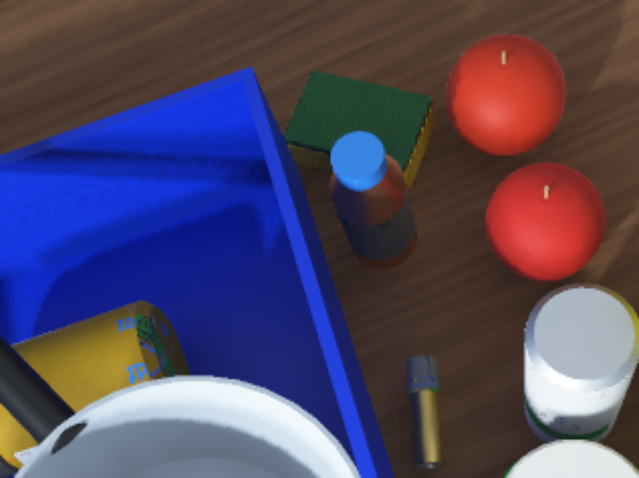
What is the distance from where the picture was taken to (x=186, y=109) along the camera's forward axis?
0.541 metres

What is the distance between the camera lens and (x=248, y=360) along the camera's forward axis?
58.6 centimetres

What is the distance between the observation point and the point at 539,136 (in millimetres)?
574

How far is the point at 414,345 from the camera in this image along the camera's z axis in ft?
1.871

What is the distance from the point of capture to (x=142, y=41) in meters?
0.717

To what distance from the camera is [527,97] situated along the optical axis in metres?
0.556

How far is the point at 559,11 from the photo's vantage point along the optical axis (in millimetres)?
654

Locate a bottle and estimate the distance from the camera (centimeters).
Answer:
(371,200), 52.3 centimeters

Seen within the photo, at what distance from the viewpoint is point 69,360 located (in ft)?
1.720
